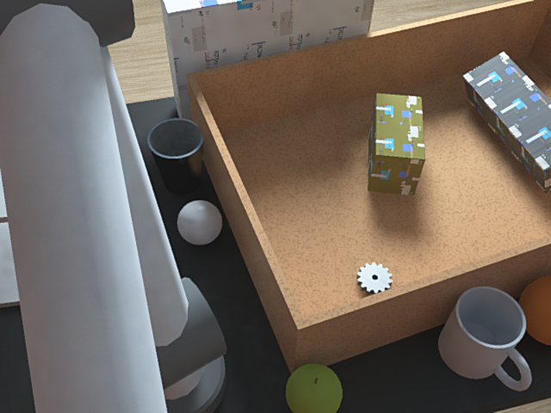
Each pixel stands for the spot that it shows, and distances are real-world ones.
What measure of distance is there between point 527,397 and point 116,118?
54.0 cm

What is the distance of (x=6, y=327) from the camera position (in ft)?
2.324

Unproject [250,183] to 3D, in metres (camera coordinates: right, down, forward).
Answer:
(-0.036, -0.032, 0.847)

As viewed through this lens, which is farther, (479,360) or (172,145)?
(172,145)

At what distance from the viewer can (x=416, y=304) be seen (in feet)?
2.112

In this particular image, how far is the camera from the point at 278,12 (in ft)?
2.634

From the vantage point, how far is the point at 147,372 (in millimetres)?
314

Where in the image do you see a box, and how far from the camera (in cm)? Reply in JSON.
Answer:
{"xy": [395, 144], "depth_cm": 79.6}

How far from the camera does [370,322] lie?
636 millimetres

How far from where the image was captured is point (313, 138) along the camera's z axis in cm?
90.4

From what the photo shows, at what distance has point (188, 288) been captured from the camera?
0.574m

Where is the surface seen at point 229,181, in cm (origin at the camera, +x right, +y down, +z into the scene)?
(-5.5, -2.9, 71.9)

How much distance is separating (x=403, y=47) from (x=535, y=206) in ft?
0.984

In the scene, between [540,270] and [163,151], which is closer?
[540,270]

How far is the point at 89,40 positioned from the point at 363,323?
41.0 centimetres

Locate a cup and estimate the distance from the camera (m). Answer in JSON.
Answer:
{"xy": [177, 144], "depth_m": 0.832}

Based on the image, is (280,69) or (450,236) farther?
(280,69)

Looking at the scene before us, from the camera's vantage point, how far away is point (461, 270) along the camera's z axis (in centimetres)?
62.8

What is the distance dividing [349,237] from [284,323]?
0.198 metres
